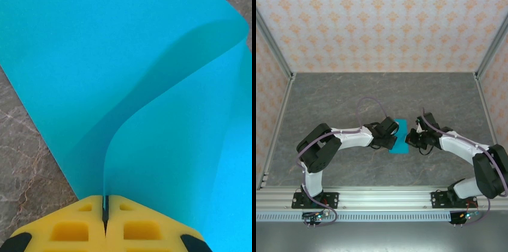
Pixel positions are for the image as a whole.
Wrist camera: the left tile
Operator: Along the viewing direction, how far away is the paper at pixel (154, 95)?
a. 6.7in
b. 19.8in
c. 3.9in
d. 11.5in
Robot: c
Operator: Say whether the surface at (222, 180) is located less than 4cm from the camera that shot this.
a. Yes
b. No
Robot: b
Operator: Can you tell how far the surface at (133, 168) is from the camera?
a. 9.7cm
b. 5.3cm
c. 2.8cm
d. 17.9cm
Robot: a
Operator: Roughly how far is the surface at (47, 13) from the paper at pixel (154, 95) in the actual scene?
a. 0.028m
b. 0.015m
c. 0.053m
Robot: c
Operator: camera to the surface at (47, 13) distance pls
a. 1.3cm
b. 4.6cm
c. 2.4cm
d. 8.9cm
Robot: d
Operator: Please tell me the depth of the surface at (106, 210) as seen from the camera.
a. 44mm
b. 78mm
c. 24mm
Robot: b
